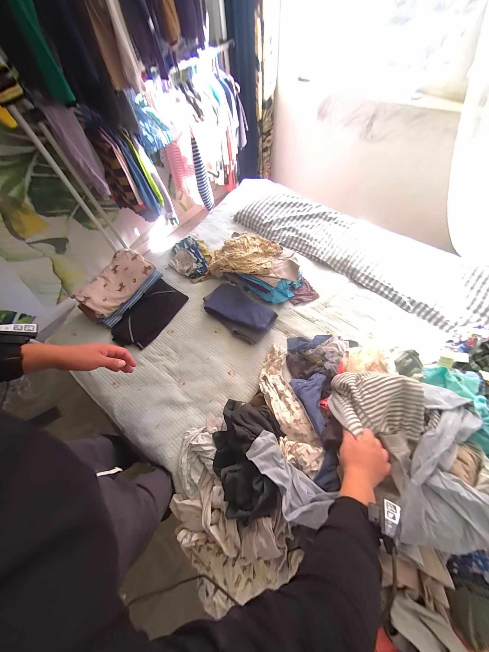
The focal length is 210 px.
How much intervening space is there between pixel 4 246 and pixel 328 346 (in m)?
2.146

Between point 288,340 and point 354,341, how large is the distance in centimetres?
31.0

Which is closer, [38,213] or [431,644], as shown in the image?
[431,644]

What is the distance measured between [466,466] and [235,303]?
921 millimetres

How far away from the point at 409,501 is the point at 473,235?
59.43 inches

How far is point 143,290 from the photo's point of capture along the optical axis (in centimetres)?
116.8

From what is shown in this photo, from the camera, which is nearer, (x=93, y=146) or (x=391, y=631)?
(x=391, y=631)

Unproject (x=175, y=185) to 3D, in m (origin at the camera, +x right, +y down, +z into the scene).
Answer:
(-0.707, -1.429, 2.105)

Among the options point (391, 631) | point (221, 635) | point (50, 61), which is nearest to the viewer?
point (221, 635)

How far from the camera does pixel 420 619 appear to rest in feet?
1.527

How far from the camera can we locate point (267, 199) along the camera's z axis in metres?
1.443

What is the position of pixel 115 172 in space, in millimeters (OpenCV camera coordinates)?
(-837, -1000, 1346)

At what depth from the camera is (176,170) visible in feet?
6.141

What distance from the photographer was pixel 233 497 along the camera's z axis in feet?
2.074

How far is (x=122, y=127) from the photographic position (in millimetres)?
1165

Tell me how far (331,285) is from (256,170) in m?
1.582

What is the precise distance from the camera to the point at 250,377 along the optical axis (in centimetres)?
94.8

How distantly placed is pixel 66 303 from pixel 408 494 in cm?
268.1

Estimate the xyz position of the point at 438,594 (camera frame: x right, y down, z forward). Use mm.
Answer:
(427, 593, 456)

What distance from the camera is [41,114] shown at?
104.3 cm

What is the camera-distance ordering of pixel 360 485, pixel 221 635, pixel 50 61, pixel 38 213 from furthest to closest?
pixel 38 213, pixel 50 61, pixel 360 485, pixel 221 635

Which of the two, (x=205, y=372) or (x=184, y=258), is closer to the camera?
(x=205, y=372)

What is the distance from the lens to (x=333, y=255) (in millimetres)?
1245
